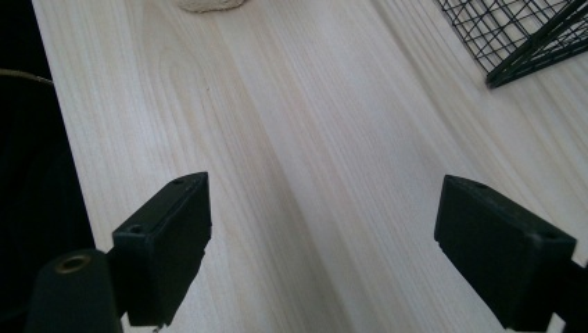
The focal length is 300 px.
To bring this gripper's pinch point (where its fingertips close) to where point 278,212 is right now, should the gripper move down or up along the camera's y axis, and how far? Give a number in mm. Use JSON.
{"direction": "down", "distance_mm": 19}

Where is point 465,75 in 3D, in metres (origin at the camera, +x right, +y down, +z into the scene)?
(0.105, -0.056, 0.184)

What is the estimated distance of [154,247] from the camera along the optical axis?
0.063m

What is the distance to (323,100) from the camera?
180 millimetres

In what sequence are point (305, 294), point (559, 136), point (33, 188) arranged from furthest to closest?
point (33, 188) > point (559, 136) > point (305, 294)

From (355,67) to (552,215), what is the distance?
0.447 ft

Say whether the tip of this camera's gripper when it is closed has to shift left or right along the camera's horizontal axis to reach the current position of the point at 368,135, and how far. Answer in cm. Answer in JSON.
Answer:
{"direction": "right", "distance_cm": 3.4}

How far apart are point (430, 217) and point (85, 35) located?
0.784 ft

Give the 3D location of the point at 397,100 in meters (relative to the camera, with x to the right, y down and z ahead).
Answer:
(0.062, -0.039, 0.180)

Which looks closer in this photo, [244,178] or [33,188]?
[244,178]

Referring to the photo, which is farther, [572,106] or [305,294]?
[572,106]

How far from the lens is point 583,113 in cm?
17.6

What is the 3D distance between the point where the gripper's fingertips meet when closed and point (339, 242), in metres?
0.060

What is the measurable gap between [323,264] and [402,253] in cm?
4.2

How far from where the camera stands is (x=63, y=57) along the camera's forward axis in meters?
0.189

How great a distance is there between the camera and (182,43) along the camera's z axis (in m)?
0.191

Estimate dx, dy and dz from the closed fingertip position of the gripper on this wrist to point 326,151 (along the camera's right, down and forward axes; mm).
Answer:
(10, -15, 60)

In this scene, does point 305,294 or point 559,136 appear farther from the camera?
point 559,136

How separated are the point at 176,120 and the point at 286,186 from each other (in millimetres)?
76

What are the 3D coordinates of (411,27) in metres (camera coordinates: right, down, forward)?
(0.076, -0.090, 0.193)

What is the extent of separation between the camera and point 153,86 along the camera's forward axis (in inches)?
7.23

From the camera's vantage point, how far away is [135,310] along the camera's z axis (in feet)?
0.217

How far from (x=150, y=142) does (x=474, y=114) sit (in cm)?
19.1

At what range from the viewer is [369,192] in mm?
166

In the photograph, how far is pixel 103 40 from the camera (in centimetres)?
19.2

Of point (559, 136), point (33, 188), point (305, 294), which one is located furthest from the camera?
point (33, 188)

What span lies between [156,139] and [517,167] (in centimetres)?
20.7
